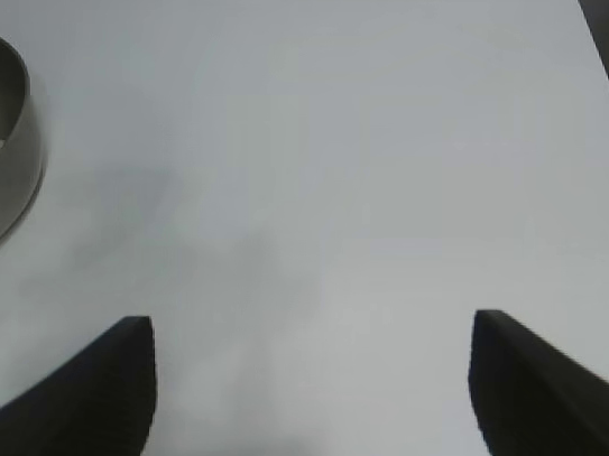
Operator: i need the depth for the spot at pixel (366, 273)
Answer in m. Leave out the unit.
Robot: 0.382
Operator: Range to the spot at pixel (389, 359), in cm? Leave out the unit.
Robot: 34.8
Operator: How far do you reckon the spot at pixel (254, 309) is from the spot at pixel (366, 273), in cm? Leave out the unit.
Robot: 7.7
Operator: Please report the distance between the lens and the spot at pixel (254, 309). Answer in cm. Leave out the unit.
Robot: 36.8
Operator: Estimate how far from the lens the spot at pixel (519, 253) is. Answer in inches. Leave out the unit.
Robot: 15.2
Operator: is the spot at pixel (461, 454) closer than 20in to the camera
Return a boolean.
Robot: true
